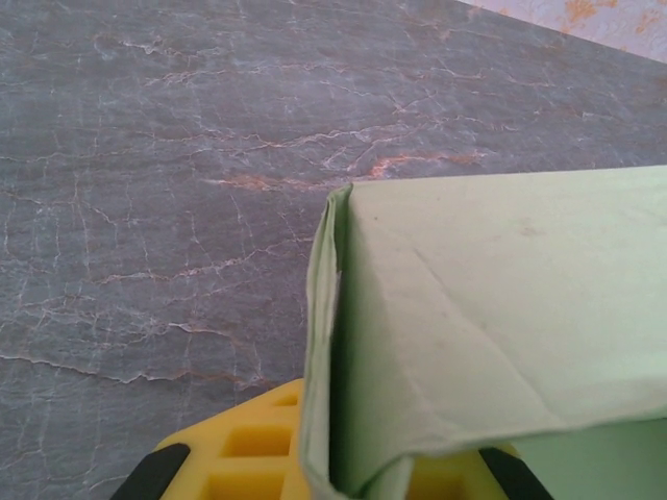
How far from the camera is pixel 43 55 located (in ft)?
0.756

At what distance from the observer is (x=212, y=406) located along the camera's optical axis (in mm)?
148

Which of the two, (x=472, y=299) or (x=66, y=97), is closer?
(x=472, y=299)

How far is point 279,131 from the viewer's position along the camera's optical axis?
24.0 centimetres

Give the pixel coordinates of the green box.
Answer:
(490, 323)

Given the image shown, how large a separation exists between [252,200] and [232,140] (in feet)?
0.146

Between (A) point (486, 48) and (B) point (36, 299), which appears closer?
(B) point (36, 299)

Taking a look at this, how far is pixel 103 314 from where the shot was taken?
158mm

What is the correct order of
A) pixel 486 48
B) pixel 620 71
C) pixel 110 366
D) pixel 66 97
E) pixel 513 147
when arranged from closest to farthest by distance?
pixel 110 366 → pixel 66 97 → pixel 513 147 → pixel 486 48 → pixel 620 71

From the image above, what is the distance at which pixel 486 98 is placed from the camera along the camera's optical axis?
1.040 ft

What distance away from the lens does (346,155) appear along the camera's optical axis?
0.242 meters

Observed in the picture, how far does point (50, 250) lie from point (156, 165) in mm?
64

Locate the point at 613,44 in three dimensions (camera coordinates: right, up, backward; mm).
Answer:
(310, 225, -443)

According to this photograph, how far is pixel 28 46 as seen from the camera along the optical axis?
0.762 feet

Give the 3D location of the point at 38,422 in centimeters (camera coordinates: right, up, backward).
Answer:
(-9.5, -5.6, -13.3)

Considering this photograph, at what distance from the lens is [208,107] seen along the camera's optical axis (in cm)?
23.7

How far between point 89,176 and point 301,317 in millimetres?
121

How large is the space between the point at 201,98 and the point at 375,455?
0.232 metres
